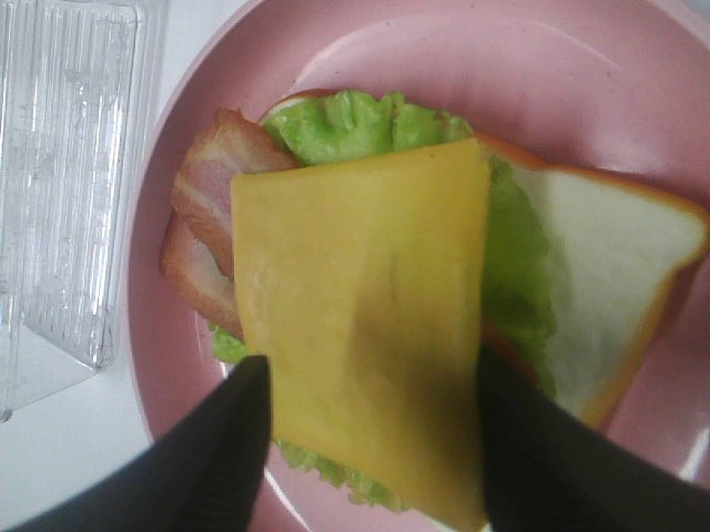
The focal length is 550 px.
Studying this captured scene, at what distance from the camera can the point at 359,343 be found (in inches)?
4.91

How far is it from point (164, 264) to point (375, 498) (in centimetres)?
10.6

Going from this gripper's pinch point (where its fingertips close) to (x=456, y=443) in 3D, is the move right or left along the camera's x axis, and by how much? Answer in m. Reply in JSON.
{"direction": "right", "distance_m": 0.020}

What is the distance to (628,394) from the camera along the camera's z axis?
0.141 m

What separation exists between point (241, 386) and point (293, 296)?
0.142ft

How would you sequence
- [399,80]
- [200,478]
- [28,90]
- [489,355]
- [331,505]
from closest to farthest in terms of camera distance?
[200,478] < [489,355] < [399,80] < [331,505] < [28,90]

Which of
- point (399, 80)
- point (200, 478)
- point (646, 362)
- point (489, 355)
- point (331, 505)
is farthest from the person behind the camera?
point (331, 505)

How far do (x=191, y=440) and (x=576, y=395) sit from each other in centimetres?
8.7

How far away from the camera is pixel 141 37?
0.236 metres

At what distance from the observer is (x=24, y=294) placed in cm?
30.1

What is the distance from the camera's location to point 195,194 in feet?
0.594

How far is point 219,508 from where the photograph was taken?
0.083m

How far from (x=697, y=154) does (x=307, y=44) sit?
109 millimetres

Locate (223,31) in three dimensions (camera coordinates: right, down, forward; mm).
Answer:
(-39, -64, 167)

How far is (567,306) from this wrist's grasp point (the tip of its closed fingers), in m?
0.052

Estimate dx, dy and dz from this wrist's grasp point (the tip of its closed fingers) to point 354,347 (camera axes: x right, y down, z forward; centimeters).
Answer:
(0.0, -0.8, 0.6)

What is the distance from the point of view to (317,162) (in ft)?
0.516

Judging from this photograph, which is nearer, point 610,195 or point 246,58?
point 610,195

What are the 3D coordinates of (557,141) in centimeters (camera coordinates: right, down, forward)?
(5.2, -2.7, 14.3)

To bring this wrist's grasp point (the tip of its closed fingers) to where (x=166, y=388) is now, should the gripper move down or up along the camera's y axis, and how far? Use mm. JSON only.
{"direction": "down", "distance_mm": 21}

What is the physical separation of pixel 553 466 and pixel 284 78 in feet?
0.465

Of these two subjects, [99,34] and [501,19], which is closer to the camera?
[501,19]

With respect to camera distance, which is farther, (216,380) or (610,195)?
(216,380)

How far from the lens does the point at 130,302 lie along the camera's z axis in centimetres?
20.1

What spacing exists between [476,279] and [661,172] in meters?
0.057

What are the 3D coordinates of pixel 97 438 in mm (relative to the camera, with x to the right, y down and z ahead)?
(-128, 95, 277)

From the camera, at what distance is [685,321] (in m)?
0.131
